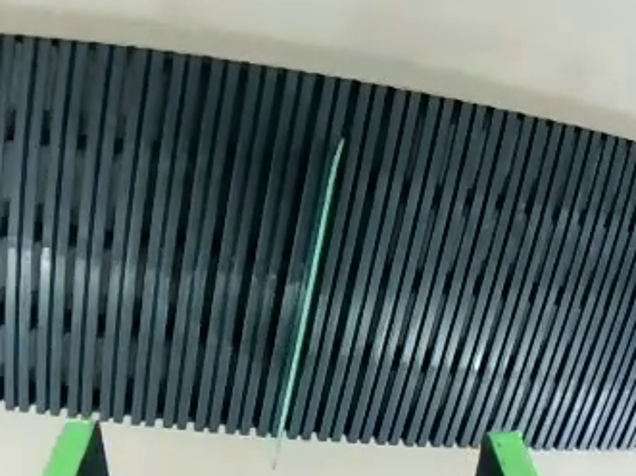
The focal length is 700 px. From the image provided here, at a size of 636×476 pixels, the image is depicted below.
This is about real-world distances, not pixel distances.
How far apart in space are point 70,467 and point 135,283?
0.638 feet

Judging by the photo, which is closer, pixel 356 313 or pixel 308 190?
pixel 308 190

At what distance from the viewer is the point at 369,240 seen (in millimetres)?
315

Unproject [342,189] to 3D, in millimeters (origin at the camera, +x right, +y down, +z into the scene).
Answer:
(11, -22, 305)

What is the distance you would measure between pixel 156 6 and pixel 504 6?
16.4 centimetres

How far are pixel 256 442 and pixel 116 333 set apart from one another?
0.106 m

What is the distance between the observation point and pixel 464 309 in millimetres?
333

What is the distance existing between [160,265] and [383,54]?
0.465 feet

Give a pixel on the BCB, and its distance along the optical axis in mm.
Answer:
(308,290), 317 mm

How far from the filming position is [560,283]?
339 millimetres

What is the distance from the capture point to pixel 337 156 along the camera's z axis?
0.299 meters

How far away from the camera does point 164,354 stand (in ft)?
1.044

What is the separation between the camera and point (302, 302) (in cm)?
31.9

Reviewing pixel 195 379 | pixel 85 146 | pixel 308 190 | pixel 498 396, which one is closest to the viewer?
pixel 85 146

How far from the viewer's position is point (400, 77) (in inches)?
12.48

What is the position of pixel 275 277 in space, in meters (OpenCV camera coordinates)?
(-0.019, 0.018, 0.313)

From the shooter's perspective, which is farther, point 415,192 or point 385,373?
point 385,373

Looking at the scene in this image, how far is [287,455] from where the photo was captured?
37.1cm
